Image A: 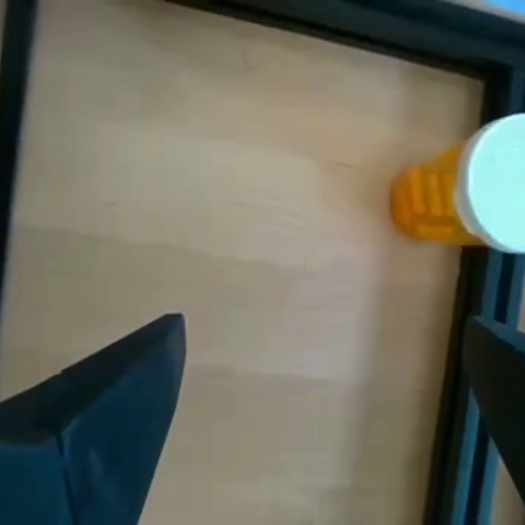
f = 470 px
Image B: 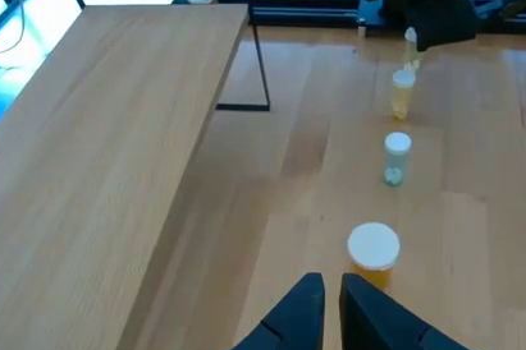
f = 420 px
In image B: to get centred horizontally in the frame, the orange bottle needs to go left.
